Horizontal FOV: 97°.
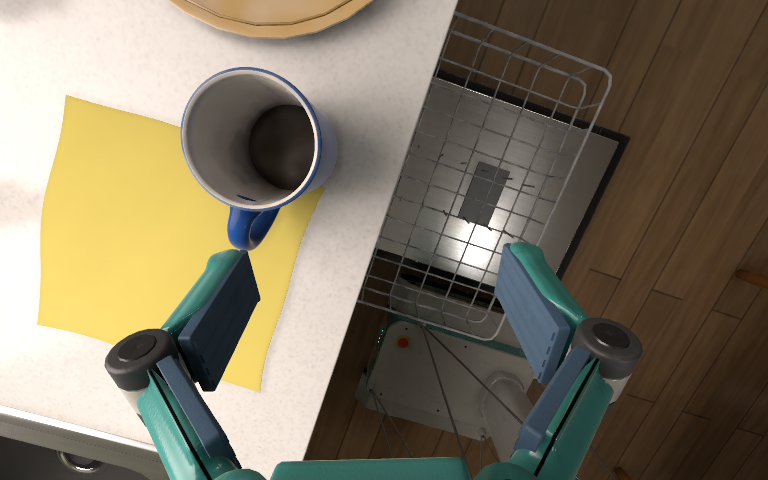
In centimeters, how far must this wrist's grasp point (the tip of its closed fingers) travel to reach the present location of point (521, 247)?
5.5

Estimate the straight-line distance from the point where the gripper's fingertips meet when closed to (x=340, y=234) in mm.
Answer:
174

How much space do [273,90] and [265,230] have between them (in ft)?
0.327

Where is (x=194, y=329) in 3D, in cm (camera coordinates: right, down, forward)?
(-5.3, 2.5, 9.5)

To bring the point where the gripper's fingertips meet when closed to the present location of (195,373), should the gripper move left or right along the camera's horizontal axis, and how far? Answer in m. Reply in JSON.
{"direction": "left", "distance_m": 0.052}

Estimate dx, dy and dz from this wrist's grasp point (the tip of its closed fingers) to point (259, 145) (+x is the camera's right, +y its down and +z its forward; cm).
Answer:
(-9.9, -9.0, 14.3)

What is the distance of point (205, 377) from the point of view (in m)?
0.100

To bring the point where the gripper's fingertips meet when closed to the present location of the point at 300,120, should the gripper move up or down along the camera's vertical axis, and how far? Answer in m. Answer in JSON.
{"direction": "up", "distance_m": 0.109}

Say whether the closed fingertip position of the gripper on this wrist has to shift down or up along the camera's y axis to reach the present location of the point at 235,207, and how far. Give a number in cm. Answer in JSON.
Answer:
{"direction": "up", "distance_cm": 3.1}

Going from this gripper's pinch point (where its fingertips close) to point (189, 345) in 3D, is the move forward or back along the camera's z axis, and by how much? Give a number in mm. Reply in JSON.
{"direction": "back", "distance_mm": 43}

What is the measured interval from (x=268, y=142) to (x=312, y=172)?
0.106 meters

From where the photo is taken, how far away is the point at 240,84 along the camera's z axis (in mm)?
203

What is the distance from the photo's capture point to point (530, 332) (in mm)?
108

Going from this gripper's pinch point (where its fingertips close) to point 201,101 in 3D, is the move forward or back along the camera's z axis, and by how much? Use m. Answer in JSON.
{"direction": "forward", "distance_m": 0.057}

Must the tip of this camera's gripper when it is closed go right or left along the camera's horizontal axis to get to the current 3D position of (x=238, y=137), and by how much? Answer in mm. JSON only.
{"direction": "left", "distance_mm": 107}

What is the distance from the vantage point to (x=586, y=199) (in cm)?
103.7

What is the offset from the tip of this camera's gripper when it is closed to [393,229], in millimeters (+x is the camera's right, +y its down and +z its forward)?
(33, -45, 944)

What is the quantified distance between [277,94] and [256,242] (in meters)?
0.105

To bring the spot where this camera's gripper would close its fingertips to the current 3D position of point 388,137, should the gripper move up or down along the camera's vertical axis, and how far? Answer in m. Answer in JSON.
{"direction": "up", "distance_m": 0.098}

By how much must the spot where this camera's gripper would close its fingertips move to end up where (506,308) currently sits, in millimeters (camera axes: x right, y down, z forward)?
(49, 13, -9)
